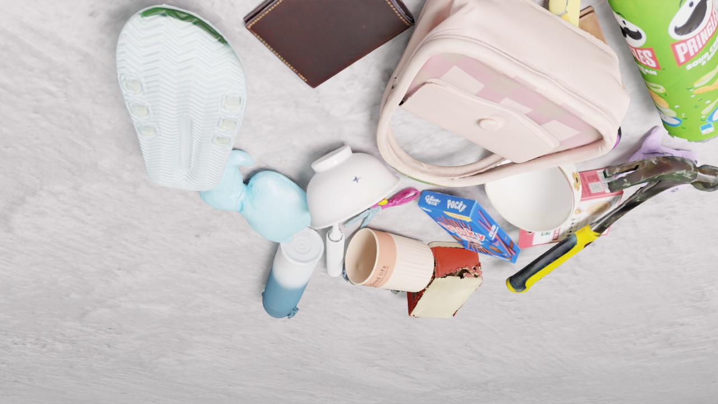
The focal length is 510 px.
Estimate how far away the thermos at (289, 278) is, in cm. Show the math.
Opposite edges: (309, 227), (270, 315)
True span across the view: about 15.3 cm
Span in pixels = sqrt((309 - 270)^2 + (315 - 227)^2) = 96 px
Depth = focal length * true span / span in pixels = 510 * 15.3 / 96 = 81.3 cm
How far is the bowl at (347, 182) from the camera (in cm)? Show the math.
Opposite edges: (310, 226), (398, 178)
True span across the view: about 11.6 cm
Span in pixels = sqrt((398 - 310)^2 + (226 - 178)^2) = 100 px
Depth = focal length * true span / span in pixels = 510 * 11.6 / 100 = 59.2 cm
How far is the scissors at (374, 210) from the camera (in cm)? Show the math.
Opposite edges: (346, 226), (415, 188)
True span across the view: about 10.9 cm
Span in pixels = sqrt((415 - 346)^2 + (226 - 188)^2) = 79 px
Depth = focal length * true span / span in pixels = 510 * 10.9 / 79 = 70.4 cm
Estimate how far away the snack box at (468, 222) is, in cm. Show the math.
Opposite edges: (435, 192), (514, 263)
True span across the view: about 14.6 cm
Span in pixels = sqrt((514 - 435)^2 + (263 - 192)^2) = 106 px
Depth = focal length * true span / span in pixels = 510 * 14.6 / 106 = 70.2 cm
